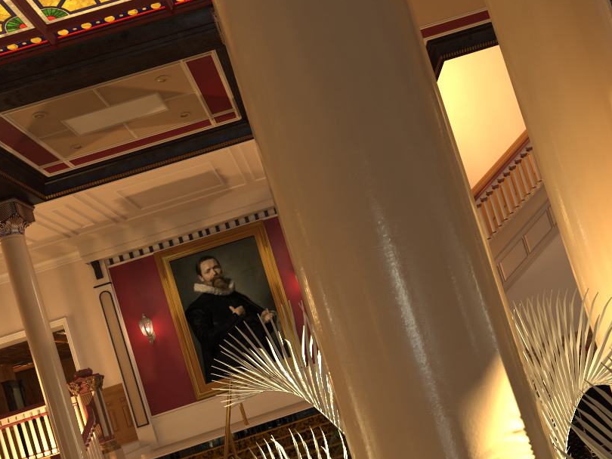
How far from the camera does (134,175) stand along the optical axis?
12.1m

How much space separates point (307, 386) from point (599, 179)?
1061 millimetres

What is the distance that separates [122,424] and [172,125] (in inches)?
298

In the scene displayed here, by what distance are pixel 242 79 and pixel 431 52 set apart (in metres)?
9.61

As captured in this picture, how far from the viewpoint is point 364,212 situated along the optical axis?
106cm

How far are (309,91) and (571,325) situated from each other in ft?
2.48

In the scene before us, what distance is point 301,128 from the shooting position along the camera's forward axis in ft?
3.67

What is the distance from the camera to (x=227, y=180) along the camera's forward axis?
45.3 ft

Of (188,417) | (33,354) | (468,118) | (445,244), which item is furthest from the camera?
(468,118)

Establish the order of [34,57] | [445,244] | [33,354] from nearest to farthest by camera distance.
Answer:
[445,244] → [34,57] → [33,354]

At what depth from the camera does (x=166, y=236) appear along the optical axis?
1484 cm

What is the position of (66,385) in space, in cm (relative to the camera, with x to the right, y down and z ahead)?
(-354, 234, 996)

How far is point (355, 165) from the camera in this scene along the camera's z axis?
3.53 feet

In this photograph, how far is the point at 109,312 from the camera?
14.8 meters

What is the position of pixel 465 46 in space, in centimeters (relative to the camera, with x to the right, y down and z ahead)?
(235, -270, 1011)

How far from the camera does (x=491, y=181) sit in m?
11.4

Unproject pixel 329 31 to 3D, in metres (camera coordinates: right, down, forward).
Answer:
(0.04, -0.31, 1.12)

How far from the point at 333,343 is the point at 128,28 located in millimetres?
7072

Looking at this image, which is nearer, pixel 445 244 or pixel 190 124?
pixel 445 244

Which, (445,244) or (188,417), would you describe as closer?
(445,244)

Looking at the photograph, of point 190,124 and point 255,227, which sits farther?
point 255,227

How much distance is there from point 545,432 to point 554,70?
1287mm

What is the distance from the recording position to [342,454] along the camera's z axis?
9196 millimetres
